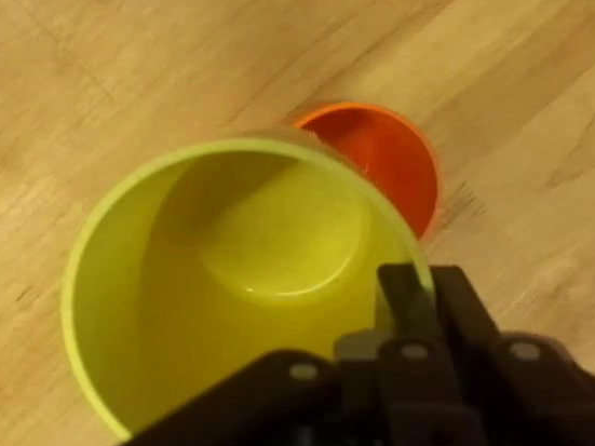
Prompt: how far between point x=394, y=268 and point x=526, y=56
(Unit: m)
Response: 0.285

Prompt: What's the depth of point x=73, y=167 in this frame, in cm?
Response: 40.3

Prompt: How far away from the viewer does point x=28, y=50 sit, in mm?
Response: 384

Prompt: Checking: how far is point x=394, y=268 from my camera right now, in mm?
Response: 165

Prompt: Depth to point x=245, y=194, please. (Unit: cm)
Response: 22.7

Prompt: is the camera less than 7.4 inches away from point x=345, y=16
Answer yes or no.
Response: No

